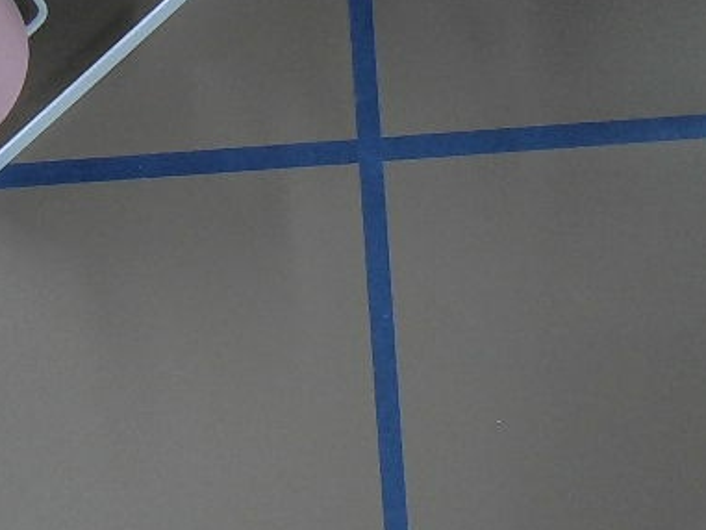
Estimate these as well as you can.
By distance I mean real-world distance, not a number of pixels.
The estimated distance from point x=45, y=460 to point x=286, y=247 is 132 mm.
Along the camera's viewing axis, point x=325, y=517 is 350 mm out.
The depth of point x=260, y=145 is 354 mm.
Point x=466, y=199 appears at a camera distance of 359 mm.
A string stretched from point x=603, y=147 to point x=375, y=464 would measure 160 mm.
From the lens, point x=375, y=464 is about 353 mm away.
Between point x=325, y=517 and point x=260, y=145, the distance is 155 mm.
